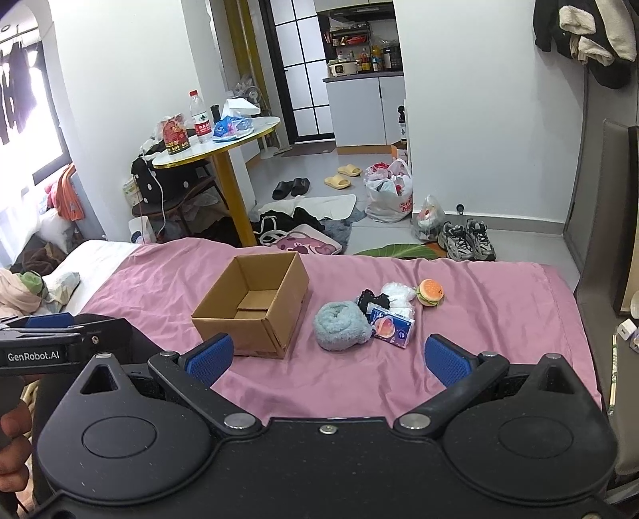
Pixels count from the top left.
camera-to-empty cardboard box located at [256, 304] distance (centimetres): 62.6
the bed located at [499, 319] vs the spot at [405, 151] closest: bed located at [499, 319]
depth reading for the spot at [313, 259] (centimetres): 72.1
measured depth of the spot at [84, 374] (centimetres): 6.4
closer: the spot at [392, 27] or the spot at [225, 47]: spot at [392, 27]
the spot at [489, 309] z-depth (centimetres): 48.3
